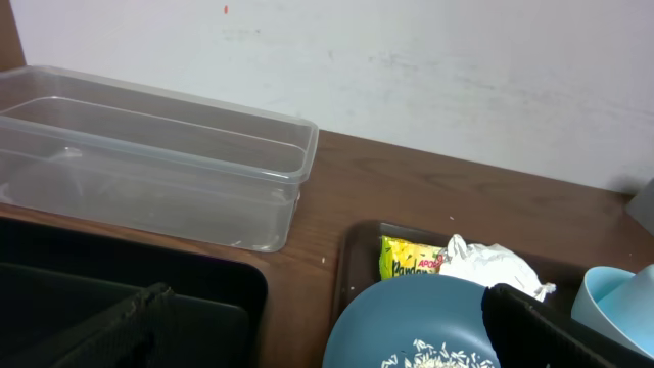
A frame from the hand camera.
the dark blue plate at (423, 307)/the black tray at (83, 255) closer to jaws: the dark blue plate
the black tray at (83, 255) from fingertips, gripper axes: 19.3 cm to the left, 9.1 cm down, 13.7 cm forward
